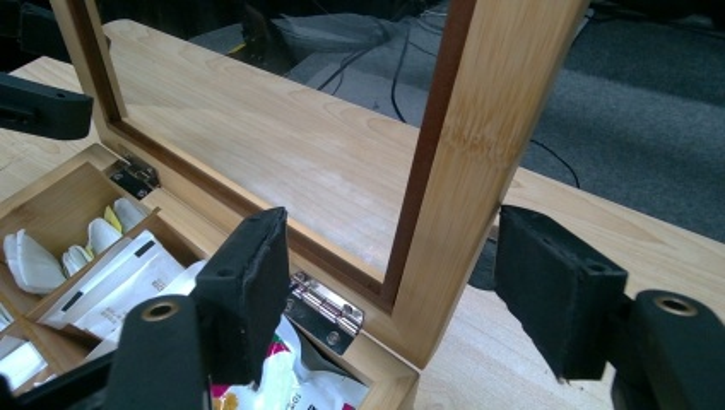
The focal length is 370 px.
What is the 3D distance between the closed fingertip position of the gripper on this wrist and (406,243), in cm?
0.7

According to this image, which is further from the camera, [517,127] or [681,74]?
[681,74]

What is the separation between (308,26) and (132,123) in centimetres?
158.8

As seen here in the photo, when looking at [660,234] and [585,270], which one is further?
[660,234]

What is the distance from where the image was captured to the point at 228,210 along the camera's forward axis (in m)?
0.169

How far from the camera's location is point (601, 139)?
3.860 feet

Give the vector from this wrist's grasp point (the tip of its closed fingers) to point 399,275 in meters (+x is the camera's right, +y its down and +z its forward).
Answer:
(0.004, 0.017, 0.010)

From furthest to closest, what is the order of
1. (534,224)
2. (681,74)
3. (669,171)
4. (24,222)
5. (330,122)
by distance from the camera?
(681,74), (669,171), (330,122), (24,222), (534,224)

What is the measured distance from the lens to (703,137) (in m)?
1.146

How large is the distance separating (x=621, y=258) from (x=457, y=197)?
202 mm

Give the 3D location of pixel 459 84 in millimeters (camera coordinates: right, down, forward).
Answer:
(21, -26, 81)

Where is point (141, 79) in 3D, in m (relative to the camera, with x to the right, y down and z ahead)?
(-0.237, -0.135, 0.397)

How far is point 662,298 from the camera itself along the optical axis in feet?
0.209

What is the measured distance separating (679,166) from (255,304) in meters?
1.402

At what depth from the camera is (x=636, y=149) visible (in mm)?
1142

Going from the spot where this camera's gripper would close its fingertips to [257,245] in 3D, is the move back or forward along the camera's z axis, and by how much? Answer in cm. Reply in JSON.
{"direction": "back", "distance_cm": 3.3}

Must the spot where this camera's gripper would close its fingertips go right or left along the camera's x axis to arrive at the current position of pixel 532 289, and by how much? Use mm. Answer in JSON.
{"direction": "right", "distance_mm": 29}

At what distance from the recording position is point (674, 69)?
135.3 cm

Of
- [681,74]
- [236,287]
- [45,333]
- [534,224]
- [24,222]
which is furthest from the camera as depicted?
[681,74]

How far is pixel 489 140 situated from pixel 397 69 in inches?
58.93

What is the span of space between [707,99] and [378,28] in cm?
121.3

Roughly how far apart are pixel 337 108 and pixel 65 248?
0.230 meters

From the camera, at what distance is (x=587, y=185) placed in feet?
3.538

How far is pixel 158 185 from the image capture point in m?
0.199

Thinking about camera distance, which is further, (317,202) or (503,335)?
(317,202)

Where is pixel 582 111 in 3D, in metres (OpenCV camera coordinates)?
(0.752, -0.318, 1.260)

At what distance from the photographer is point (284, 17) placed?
1616 millimetres
